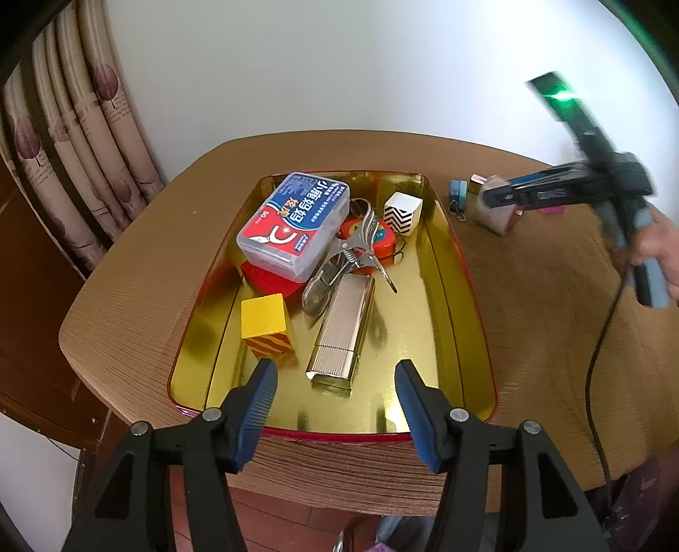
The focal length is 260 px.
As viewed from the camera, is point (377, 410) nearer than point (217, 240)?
Yes

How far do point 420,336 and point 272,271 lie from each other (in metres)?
0.129

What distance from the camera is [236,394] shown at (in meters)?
0.085

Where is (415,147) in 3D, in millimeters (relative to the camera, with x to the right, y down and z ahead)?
(151, -267, 411)

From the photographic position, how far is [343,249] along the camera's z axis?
0.675 feet

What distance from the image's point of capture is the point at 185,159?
62.3 cm

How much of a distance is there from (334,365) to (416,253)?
14.6 cm

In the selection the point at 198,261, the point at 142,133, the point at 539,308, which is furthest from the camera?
the point at 142,133

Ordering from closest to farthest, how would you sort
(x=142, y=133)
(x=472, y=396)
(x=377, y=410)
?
(x=472, y=396) < (x=377, y=410) < (x=142, y=133)

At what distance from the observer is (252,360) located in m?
0.193

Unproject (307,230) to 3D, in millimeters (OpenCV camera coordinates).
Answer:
(-20, -45, 187)

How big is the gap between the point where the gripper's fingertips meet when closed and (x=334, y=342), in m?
0.037

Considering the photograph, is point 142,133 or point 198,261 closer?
point 198,261

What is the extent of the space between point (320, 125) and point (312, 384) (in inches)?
21.42

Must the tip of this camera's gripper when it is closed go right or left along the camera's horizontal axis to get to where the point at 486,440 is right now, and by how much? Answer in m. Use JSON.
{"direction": "right", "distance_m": 0.046}

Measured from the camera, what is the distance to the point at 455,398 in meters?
0.159

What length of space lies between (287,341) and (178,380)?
0.077 m

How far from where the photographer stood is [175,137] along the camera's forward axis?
560 mm

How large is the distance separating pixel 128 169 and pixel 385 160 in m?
0.768

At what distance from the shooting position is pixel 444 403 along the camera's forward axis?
0.080m

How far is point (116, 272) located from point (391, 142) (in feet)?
1.692

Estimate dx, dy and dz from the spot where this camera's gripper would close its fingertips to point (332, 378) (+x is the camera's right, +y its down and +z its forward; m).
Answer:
(0.000, 0.018, 0.025)

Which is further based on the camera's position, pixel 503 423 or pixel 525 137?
pixel 525 137

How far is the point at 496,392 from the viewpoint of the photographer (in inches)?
4.36

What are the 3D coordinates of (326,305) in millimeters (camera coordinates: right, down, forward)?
(-6, 10, 209)

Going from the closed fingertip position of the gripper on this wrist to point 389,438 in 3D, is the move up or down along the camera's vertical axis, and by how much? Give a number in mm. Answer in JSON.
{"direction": "down", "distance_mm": 33}

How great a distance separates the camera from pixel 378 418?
0.161 meters
